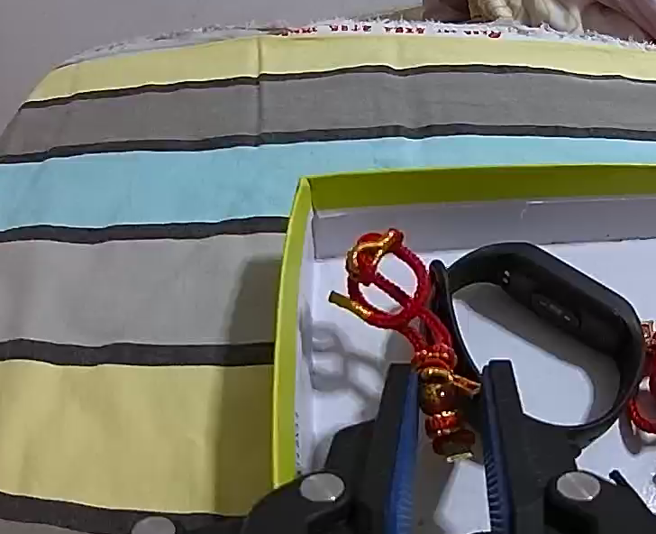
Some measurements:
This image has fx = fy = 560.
The spot at pixel (87, 235) is at a depth of 196 millimeters.
From where the picture was taken, the green-edged tray seen at (297, 300) is about 136 millimeters away.
The spot at pixel (376, 323) appears at a camera distance of 139 millimeters.
Of the spot at pixel (194, 172) and the spot at pixel (215, 513), the one farther from the camera is the spot at pixel (194, 172).
